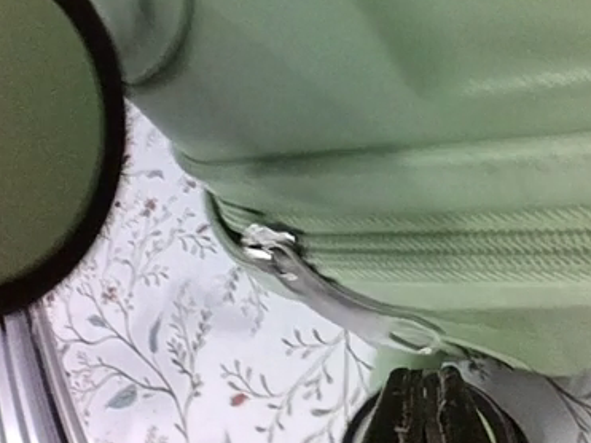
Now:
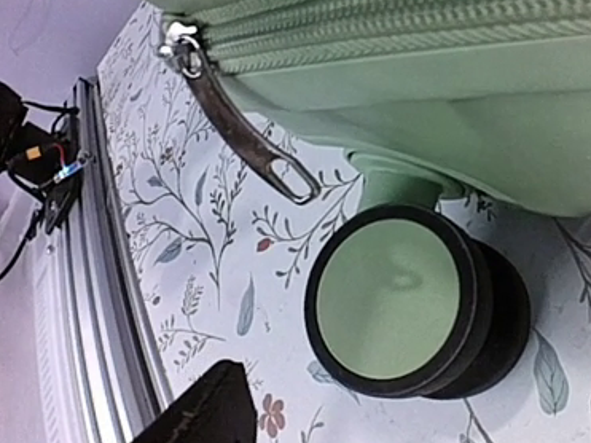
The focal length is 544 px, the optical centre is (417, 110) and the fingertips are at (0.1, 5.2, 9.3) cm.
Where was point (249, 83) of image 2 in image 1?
[345, 287]
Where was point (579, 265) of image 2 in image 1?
[572, 414]
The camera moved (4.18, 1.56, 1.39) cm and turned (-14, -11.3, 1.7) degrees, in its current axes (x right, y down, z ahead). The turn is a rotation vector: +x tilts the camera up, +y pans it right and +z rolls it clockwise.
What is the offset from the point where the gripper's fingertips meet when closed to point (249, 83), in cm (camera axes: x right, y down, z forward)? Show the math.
Same point in image 1: (345, 287)
Lens distortion: small
Corrected for the turn = (345, 287) rotated by (14, 11.3, -1.7) degrees = (457, 148)
Shift in x = 457 - 249 = 208 px
Pixels from centre = 457 - 417 = 40 px
Depth = (focal length · move right - pixels from centre · move ahead) / shift = (544 · 4.18 - 40 · 1.39) / 208 = (2273.92 - 55.6) / 208 = 2218.32 / 208 = 10.7 cm
Right of the camera = (x - centre x) · depth / focal length = (249 - 417) · 10.7 / 544 = -3.3 cm
Down from the camera = (y - centre y) · depth / focal length = (83 - 110) · 10.7 / 544 = -0.5 cm
Offset = (right, down, depth) - fingertips = (-3.3, -0.5, 10.7) - (0.1, 5.2, 9.3) = (-3.4, -5.7, 1.4) cm
Between the fingers? no
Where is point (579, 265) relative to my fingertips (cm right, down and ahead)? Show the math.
Same point in image 1: (572, 414)
Lens distortion: too large to triangulate
Depth ≈ 16.1 cm
Right of the camera ≈ 5.1 cm
Down from the camera ≈ 4.9 cm
Offset = (right, down, depth) - fingertips = (5.1, 4.9, 16.1) - (0.1, 5.2, 9.3) = (5.0, -0.3, 6.8) cm
Between the fingers? no
